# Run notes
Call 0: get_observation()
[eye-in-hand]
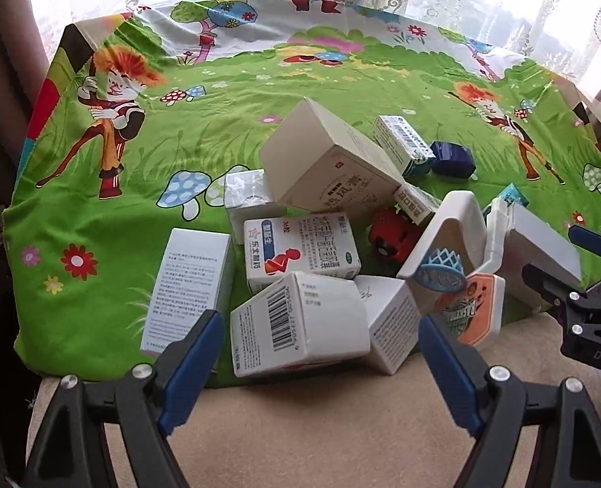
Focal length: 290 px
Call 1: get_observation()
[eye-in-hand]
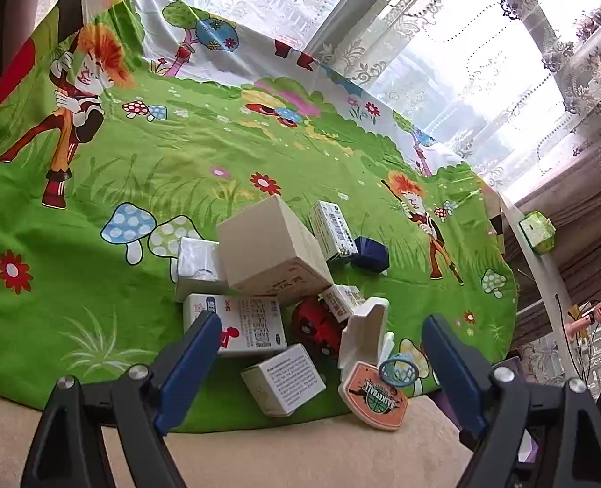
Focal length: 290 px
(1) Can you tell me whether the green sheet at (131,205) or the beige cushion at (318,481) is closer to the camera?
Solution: beige cushion
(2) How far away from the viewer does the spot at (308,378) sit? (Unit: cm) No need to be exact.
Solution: 19
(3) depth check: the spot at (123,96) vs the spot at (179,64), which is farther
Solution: spot at (179,64)
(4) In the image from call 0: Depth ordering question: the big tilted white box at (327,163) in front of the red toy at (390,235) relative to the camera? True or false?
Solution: true
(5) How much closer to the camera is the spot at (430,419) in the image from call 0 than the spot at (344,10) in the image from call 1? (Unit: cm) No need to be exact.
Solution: 35
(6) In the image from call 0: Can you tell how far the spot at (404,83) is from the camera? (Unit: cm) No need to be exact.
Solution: 38
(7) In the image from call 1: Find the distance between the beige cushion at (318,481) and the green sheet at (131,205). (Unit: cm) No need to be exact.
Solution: 26
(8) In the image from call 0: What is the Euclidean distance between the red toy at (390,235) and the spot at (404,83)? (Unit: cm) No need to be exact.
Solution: 32
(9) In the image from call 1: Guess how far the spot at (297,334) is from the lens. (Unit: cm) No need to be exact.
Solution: 25
